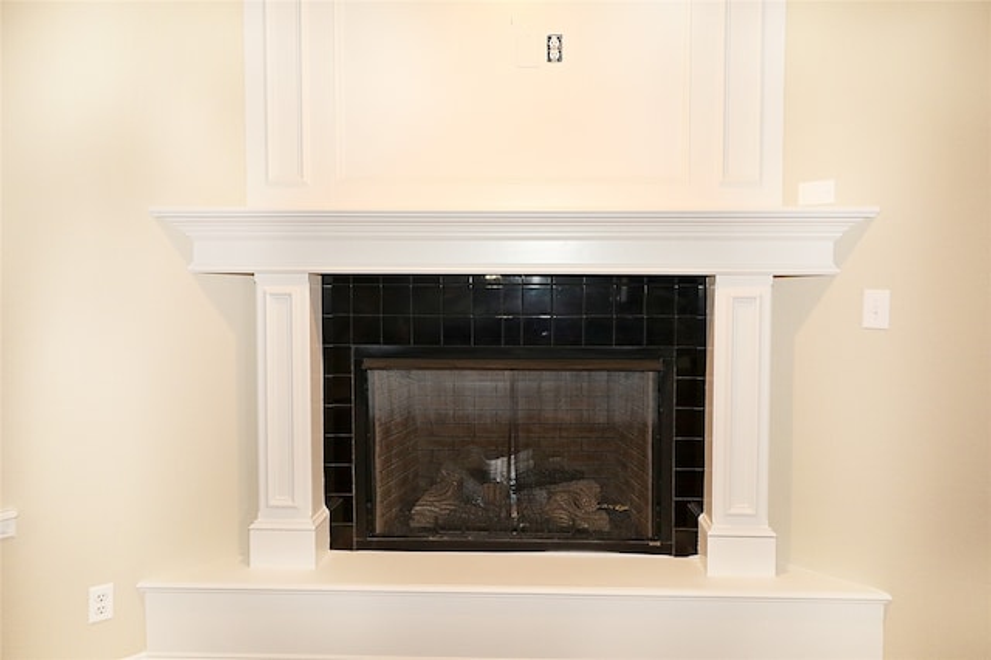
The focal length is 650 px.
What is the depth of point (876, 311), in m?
2.08
